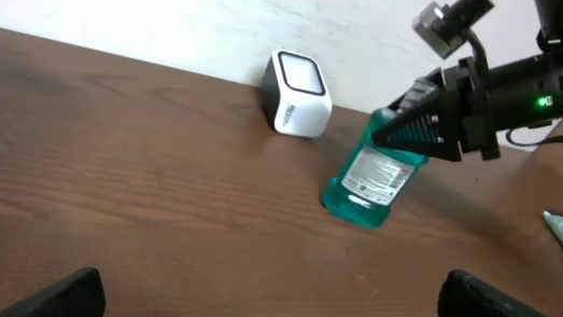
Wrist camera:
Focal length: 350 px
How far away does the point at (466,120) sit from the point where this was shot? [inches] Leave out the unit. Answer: 12
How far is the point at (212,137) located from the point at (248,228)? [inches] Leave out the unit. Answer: 6
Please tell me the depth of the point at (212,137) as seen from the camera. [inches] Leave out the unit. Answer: 17
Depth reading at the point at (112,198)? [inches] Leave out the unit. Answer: 12
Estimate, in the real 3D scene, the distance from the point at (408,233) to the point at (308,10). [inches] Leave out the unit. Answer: 15
